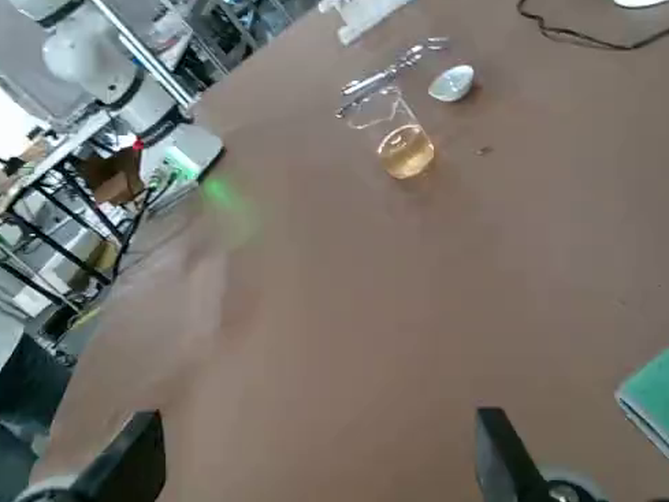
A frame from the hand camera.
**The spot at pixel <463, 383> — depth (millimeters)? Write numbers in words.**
four hundred forty-four millimetres

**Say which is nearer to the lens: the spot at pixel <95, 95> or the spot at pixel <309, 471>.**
the spot at pixel <309, 471>

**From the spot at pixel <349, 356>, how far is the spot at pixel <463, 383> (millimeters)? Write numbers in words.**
one hundred thirty-eight millimetres

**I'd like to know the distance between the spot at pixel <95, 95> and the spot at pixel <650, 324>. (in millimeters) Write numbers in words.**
one thousand fifty-one millimetres

